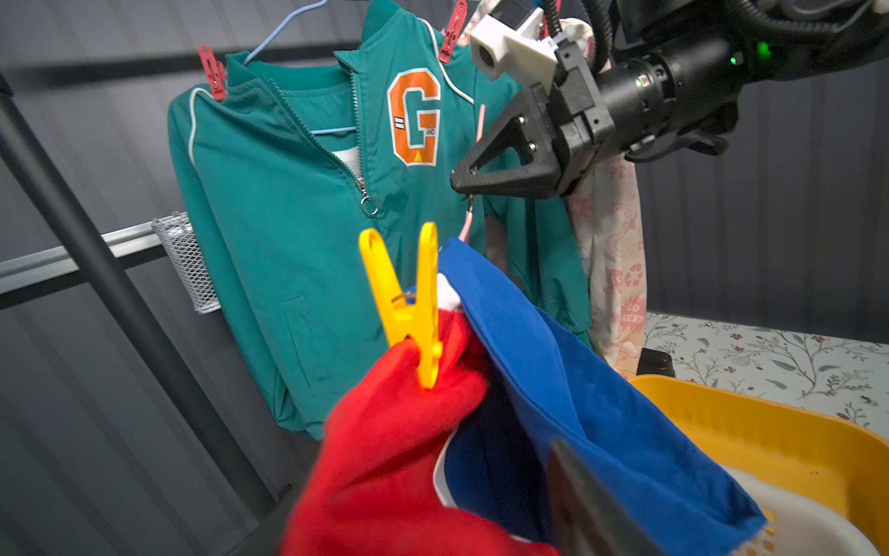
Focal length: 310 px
Which way to the white perforated plastic basket near <174, 230> from the tool tip, left or right? -> Left.
my fingertips and the yellow clothespin near <405, 319>, less than 3.3 centimetres apart? -> No.
What's the approach distance from the fingertips to the white perforated plastic basket near <174, 230>? A rough figure will do. -> 27 centimetres.
